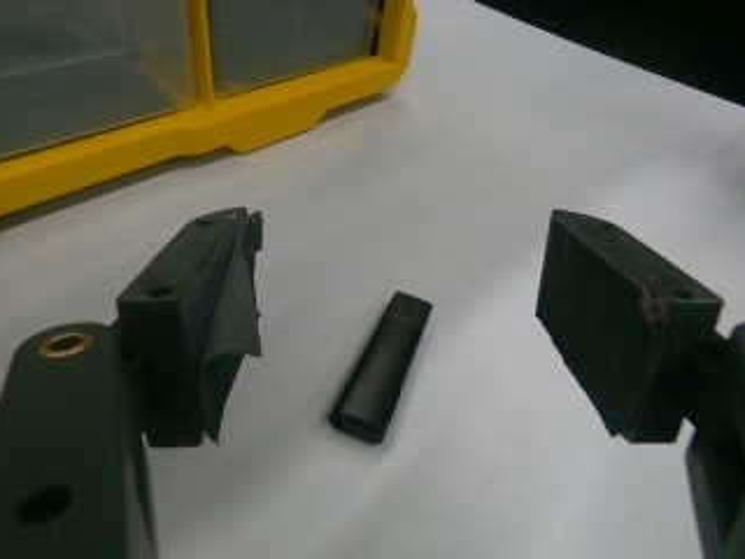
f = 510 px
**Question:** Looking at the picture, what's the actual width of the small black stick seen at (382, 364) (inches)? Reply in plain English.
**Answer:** Close to 0.6 inches.

